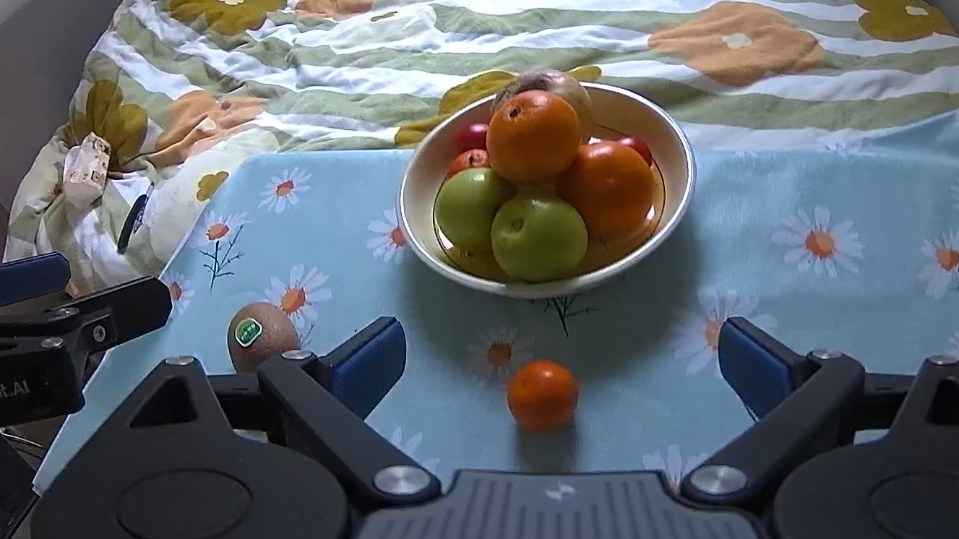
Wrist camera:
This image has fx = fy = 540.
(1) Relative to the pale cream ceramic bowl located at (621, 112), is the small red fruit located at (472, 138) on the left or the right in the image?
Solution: left
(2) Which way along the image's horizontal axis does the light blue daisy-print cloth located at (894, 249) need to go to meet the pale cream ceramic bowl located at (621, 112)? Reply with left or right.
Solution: left
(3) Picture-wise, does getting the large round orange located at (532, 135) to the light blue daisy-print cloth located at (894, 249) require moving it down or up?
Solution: down
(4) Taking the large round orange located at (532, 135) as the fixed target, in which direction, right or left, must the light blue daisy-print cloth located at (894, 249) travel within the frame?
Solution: left
